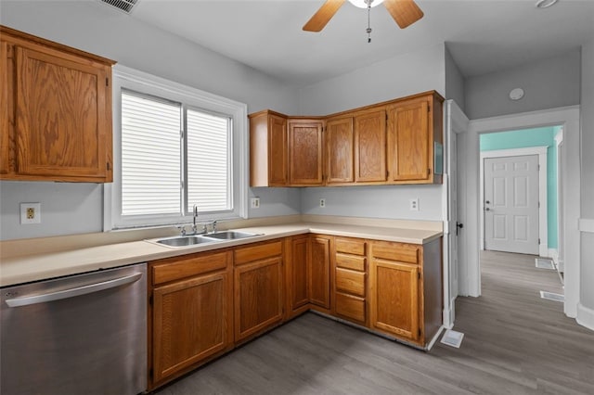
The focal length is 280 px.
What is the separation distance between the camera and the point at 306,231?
9.82ft

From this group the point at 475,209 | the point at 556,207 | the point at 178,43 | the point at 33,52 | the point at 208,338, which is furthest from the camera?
the point at 556,207

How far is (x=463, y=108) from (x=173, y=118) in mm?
3404

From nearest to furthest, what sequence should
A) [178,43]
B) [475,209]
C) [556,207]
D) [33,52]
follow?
1. [33,52]
2. [178,43]
3. [475,209]
4. [556,207]

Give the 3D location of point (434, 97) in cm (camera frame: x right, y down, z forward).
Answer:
(125, -91, 258)

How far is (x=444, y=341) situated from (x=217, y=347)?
6.30 ft

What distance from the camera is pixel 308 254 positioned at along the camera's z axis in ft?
9.94

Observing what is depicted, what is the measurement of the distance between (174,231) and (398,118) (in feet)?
7.74

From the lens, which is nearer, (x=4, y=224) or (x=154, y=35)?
(x=4, y=224)

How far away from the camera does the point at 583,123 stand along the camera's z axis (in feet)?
9.33

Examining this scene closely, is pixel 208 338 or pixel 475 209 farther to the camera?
pixel 475 209

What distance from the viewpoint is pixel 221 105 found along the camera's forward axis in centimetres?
299

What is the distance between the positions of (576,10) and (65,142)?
396 cm

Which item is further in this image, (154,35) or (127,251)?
(154,35)

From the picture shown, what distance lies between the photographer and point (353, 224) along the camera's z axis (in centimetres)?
339

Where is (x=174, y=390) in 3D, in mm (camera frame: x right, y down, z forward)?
(-812, 1277, 1867)

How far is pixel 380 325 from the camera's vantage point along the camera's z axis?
2.53 metres

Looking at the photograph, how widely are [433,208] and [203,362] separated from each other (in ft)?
8.07

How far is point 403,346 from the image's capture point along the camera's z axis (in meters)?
2.39

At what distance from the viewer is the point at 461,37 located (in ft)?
8.87

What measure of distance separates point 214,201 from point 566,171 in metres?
3.78

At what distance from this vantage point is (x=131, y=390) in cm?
170

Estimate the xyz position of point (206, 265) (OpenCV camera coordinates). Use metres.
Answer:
(-0.66, 0.50, 2.08)
